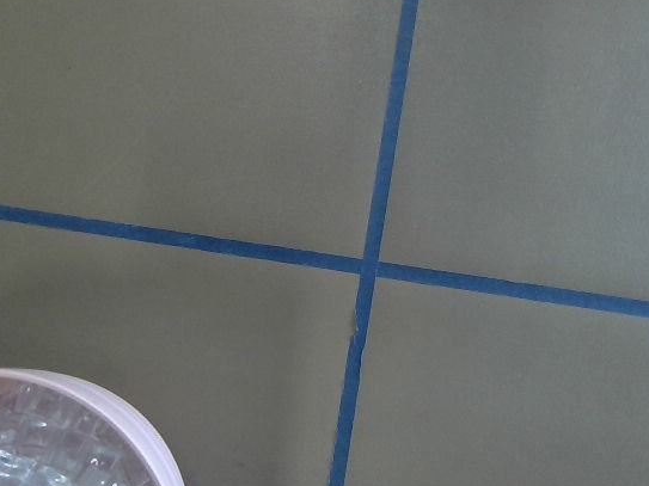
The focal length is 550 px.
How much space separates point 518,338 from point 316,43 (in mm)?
231

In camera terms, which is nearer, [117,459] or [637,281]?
[117,459]

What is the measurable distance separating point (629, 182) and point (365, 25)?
19.6cm

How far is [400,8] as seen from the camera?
14.25 inches

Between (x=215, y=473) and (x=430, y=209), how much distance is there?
221mm

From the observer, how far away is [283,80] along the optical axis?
1.195 feet

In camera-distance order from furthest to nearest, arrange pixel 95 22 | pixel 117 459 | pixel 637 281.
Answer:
1. pixel 95 22
2. pixel 637 281
3. pixel 117 459

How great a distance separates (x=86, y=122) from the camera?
1.214 ft

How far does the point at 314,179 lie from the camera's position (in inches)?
14.22

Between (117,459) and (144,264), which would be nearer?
(117,459)

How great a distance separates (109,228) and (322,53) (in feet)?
0.599

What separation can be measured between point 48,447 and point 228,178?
0.629 feet

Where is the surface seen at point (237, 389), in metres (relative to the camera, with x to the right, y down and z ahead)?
(-0.057, 0.096, 0.359)

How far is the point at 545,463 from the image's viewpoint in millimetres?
349

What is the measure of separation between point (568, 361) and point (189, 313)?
24.5 cm

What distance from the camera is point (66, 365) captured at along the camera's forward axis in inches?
14.36

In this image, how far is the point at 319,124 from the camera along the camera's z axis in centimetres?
36.2

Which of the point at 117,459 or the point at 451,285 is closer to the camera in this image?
the point at 117,459

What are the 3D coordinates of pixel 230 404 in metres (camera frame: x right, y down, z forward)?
(-0.062, 0.105, 0.359)

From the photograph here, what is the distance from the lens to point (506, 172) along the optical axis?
0.355 metres

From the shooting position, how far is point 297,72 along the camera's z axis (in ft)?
1.194

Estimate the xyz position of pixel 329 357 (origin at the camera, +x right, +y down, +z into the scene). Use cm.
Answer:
(0.3, 7.4, 35.7)

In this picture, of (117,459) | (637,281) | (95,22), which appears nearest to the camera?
(117,459)
